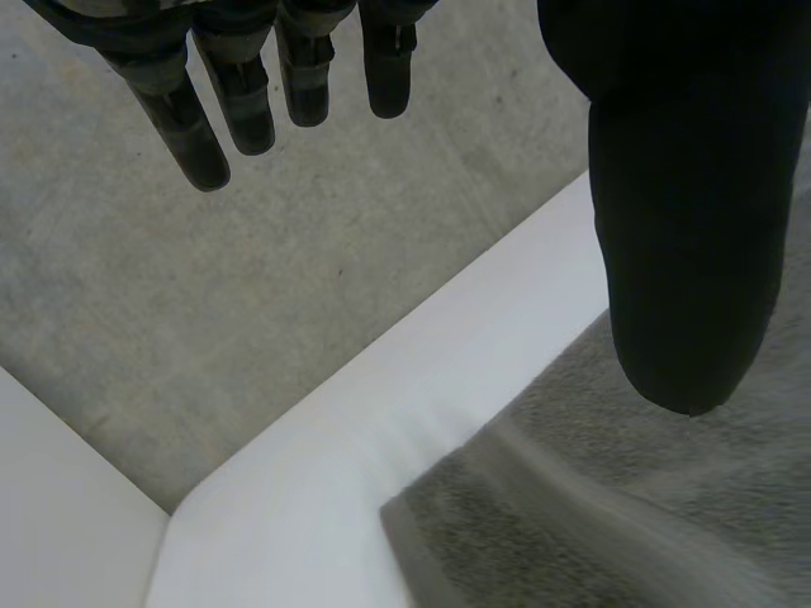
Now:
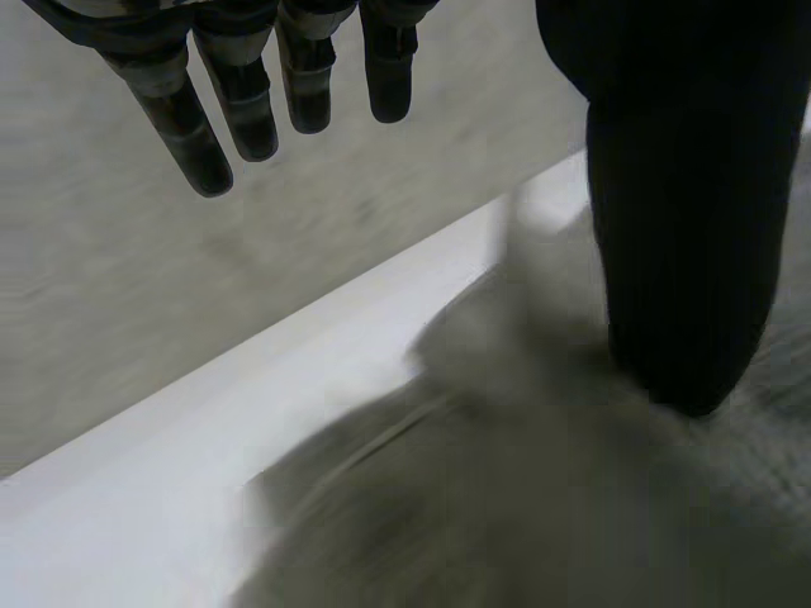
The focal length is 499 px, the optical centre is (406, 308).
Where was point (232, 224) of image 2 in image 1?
[482, 138]
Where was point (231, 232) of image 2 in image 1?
[482, 145]
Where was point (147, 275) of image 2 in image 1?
[426, 192]
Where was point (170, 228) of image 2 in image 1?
[437, 150]
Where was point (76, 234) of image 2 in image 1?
[375, 167]
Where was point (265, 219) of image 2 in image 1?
[507, 129]
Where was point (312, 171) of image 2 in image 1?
[541, 76]
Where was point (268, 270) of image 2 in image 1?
[513, 174]
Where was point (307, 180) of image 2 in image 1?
[538, 86]
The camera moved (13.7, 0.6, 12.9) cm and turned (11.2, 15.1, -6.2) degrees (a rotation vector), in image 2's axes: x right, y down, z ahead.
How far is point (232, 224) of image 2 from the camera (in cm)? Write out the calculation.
In image 1: (482, 138)
Lens distortion: small
Corrected for the turn = (482, 138) rotated by (-11.2, -15.1, 6.2) degrees = (361, 244)
Disparity in x = 361 - 232 = 129 px
Pixels from centre = 361 - 406 = -45 px
Depth = (focal length × move right - pixels from centre × move ahead) / disparity = (499 × 13.7 - (-45) × 12.9) / 129 = (6836.3 - (-580.5)) / 129 = 7416.8 / 129 = 57.5 cm
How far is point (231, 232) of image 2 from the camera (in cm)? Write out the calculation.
In image 1: (482, 145)
Lens distortion: small
Corrected for the turn = (482, 145) rotated by (-11.2, -15.1, 6.2) degrees = (360, 251)
Disparity in x = 360 - 231 = 129 px
Pixels from centre = 360 - 406 = -46 px
Depth = (focal length × move right - pixels from centre × move ahead) / disparity = (499 × 13.7 - (-46) × 12.9) / 129 = (6836.3 - (-593.4)) / 129 = 7429.7 / 129 = 57.6 cm
